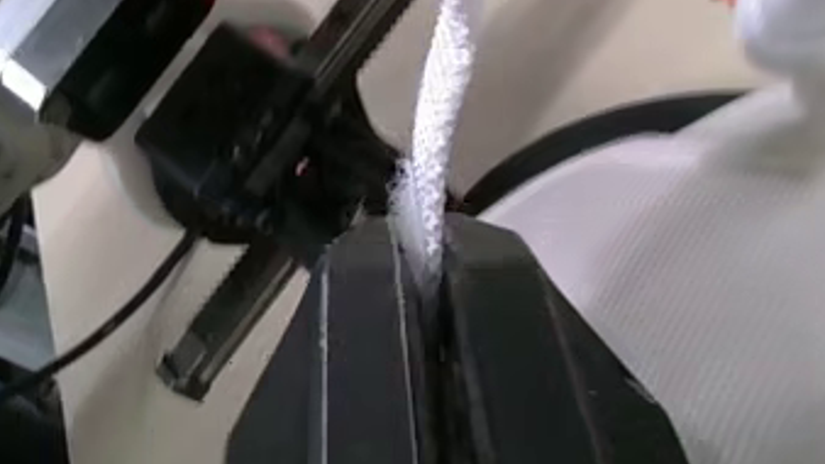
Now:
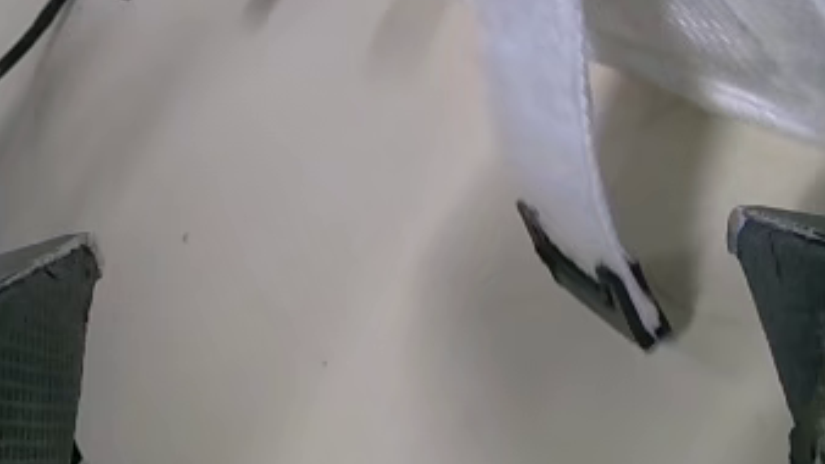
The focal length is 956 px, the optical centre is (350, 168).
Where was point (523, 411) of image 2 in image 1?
out of view
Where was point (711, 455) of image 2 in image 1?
out of view
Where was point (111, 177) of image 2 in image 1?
out of view
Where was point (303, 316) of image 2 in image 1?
out of view
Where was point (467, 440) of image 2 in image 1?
out of view
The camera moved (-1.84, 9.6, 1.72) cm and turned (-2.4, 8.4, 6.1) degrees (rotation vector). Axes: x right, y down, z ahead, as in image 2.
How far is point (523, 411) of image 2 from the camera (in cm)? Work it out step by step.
In image 1: out of view, so can't triangulate
Estimated depth ≈ 13.8 cm
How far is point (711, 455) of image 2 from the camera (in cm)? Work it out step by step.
In image 1: out of view, so can't triangulate
Estimated depth ≈ 11.7 cm
